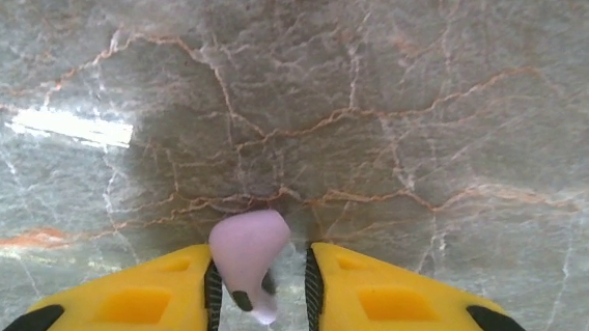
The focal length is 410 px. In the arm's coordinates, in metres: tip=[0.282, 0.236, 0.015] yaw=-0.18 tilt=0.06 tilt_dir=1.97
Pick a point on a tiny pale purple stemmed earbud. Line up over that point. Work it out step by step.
Tiny pale purple stemmed earbud: pixel (246, 242)
Going straight down, the gripper lands at: (265, 261)
Gap right in the picture ≈ -0.003 m
Gap up in the picture ≈ 0.011 m
Picture right, in the arm's axes = (cos(yaw), sin(yaw)) = (cos(-0.18), sin(-0.18)) = (0.984, -0.179)
Picture up, in the arm's axes = (-sin(yaw), cos(yaw)) = (0.179, 0.984)
Move = gap right · picture right + gap up · picture up = -0.003 · (0.984, -0.179) + 0.011 · (0.179, 0.984) = (-0.001, 0.011) m
Goal = tip + move = (0.282, 0.236) + (-0.001, 0.011) = (0.281, 0.247) m
Length of the move = √((-0.001)² + 0.011²) = 0.011 m
Lined up before the move (within 0.02 m)? 0.011 < 0.02, so yes
